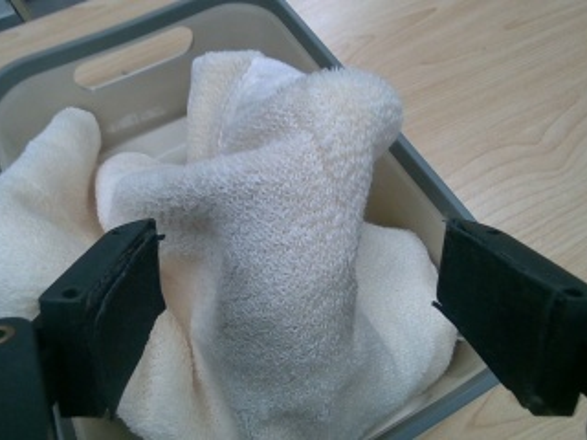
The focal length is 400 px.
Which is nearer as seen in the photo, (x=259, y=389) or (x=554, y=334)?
(x=554, y=334)

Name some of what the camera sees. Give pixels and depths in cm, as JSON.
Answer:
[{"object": "basket", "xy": [8, 92], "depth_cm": 22.3}, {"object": "towel", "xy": [274, 230], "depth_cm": 10.6}]

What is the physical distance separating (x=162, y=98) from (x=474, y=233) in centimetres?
25.8

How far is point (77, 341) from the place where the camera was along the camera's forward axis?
6.3 centimetres

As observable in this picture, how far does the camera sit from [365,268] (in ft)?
0.577

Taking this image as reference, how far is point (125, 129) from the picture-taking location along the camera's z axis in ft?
0.952

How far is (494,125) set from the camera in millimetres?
326

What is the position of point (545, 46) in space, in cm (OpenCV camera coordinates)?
(21.8, -15.1, 36.5)

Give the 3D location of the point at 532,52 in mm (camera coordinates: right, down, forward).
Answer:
(206, -145, 362)

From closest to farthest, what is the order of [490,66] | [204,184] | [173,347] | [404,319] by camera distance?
1. [204,184]
2. [173,347]
3. [404,319]
4. [490,66]

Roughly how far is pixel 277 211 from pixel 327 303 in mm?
28

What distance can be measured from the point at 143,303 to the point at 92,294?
0.82 inches

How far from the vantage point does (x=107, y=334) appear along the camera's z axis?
6.8 cm

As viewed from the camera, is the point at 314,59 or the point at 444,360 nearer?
the point at 444,360

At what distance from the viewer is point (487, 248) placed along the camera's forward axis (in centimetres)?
8.5

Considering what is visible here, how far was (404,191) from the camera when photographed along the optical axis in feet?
0.701

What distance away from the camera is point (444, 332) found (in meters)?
0.191

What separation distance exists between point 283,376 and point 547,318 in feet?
0.227
